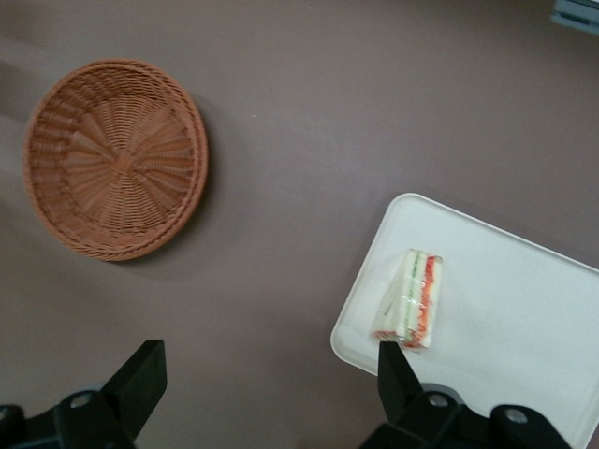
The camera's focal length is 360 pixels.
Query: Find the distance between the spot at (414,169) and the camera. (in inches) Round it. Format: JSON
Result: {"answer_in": 21}
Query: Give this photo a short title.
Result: Tabletop seen from a robot gripper
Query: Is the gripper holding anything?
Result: No, its black fingers are open with nothing held between them.
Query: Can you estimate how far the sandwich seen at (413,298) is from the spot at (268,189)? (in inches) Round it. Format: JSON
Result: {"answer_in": 10}
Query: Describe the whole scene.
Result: A round, reddish-brown wicker basket sits empty on a plain grey-brown surface. To the lower right is a white tray with a wrapped, wedge-shaped sandwich on it. Two black gripper fingers reach in from the bottom edge, and part of a grey-blue object shows in the top right corner.
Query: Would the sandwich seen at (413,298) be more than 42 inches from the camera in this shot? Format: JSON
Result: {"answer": false}
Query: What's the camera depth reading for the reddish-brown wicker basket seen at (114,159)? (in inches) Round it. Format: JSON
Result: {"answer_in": 22}
